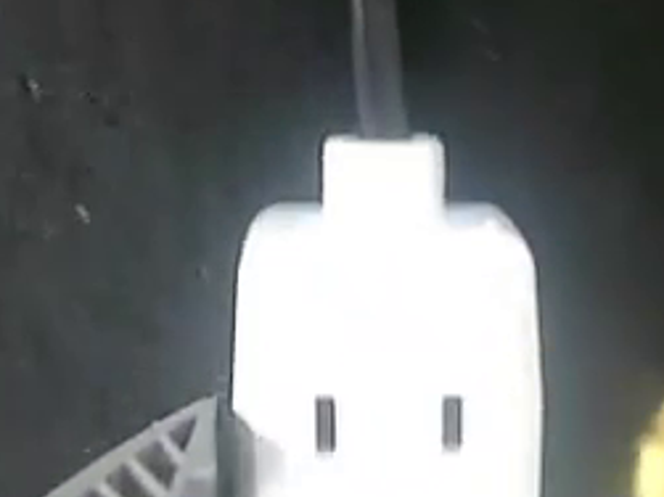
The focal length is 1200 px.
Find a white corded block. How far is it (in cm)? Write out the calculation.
Location: (390, 400)
Opposite edges: (242, 424), (540, 424)
Span in the image = 540 − 242 = 298 px
True span ≈ 3.0 cm
Depth = focal length × true span ÷ span in the image = 1200 × 3.0 ÷ 298 = 12.1 cm
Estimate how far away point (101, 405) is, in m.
0.137
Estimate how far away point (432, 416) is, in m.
0.118
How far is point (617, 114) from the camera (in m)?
0.126
